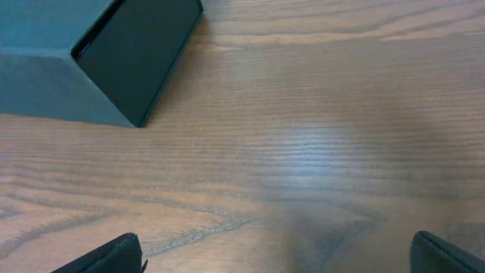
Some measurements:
1. What lateral offset separates the box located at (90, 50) from the gripper's fingertips?
a) 129 mm to the right b) 129 mm to the left
b) 129 mm to the left
2. Work out whether, in its camera frame, the gripper shifts up or down to point straight at the box.
a) up b) down
a) up
